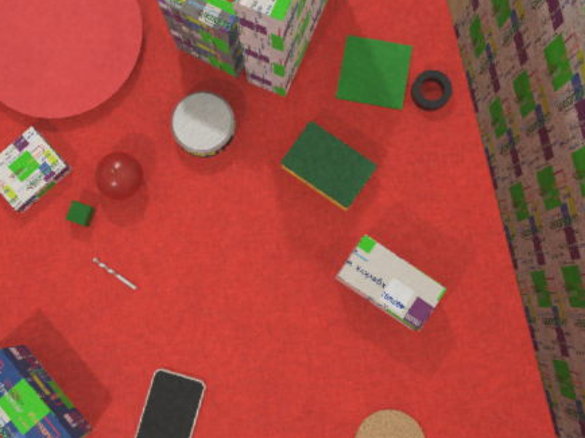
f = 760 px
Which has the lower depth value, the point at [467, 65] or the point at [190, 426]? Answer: The point at [190, 426]
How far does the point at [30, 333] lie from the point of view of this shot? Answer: 39.1 in
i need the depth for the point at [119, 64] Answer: 40.3 in
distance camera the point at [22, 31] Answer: 40.8 in
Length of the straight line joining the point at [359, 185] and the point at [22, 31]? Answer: 20.3 in
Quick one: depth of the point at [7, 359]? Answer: 35.7 in
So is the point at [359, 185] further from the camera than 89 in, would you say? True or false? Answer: False
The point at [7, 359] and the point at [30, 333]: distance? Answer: 3.5 in
